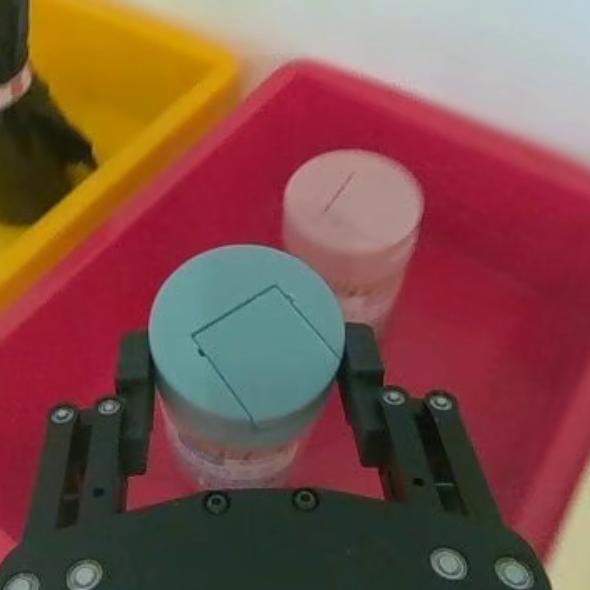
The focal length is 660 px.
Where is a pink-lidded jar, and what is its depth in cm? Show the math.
Location: (352, 230)
Opposite edges: (283, 209), (412, 252)
Apparent size = sqrt((412 - 283)**2 + (252 - 209)**2) = 136 px
Actual size ~ 4.9 cm
Depth = focal length * actual size / apparent size = 660 * 4.9 / 136 = 23.8 cm
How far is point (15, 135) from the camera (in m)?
0.293
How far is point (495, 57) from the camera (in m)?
0.271
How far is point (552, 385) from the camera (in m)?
0.266
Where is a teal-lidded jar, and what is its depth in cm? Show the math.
Location: (247, 345)
Opposite edges: (152, 363), (340, 363)
Apparent size = 340 - 152 = 188 px
Actual size ~ 4.4 cm
Depth = focal length * actual size / apparent size = 660 * 4.4 / 188 = 15.4 cm
